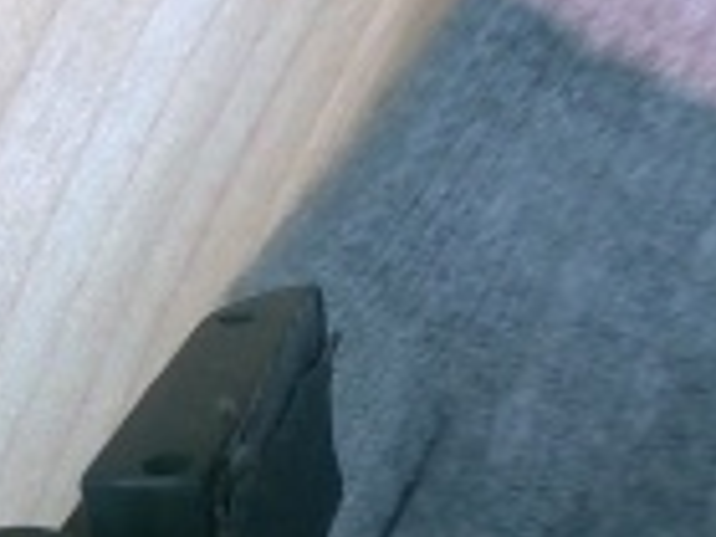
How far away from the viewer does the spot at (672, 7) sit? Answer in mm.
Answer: 140 mm.
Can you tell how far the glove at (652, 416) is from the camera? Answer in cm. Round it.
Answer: 13 cm.
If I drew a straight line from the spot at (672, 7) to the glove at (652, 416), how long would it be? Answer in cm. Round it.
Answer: 5 cm.
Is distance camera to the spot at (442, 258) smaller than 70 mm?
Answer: No.
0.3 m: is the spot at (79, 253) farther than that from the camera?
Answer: No.
